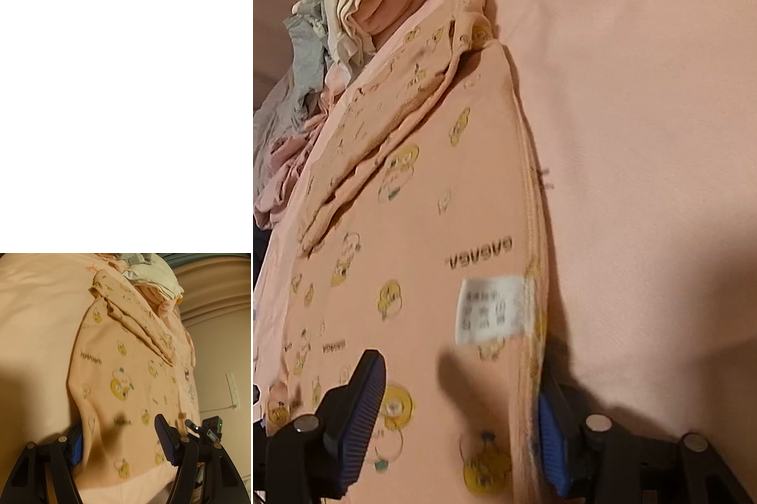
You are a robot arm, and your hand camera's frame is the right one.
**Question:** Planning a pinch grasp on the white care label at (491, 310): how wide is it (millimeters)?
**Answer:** 25

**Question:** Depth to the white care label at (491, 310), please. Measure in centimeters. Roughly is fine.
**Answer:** 13

